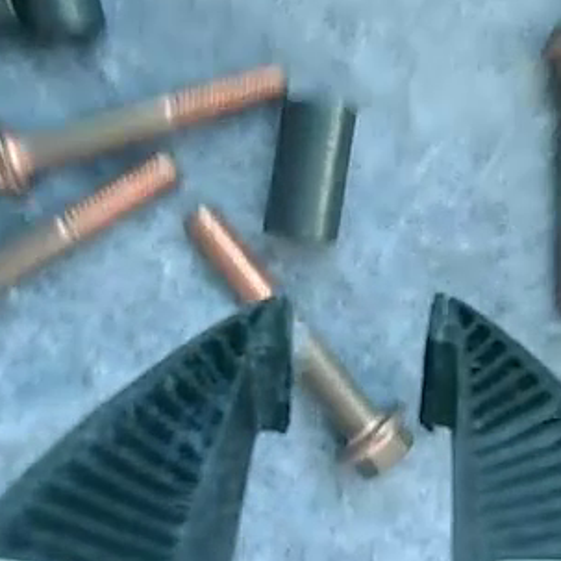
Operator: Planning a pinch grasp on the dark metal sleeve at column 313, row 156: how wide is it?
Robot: 17 mm
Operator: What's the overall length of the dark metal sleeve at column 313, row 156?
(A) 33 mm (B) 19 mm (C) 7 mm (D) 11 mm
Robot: A
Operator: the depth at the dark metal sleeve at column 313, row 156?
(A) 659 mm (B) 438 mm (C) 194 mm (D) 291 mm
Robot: C
